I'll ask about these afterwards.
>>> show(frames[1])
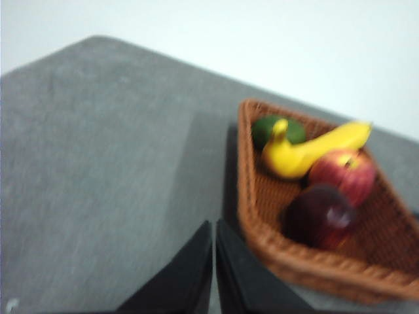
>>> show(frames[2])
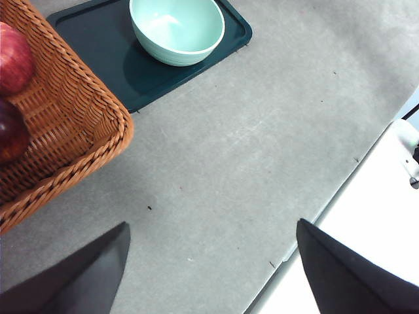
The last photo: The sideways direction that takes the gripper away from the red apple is right.
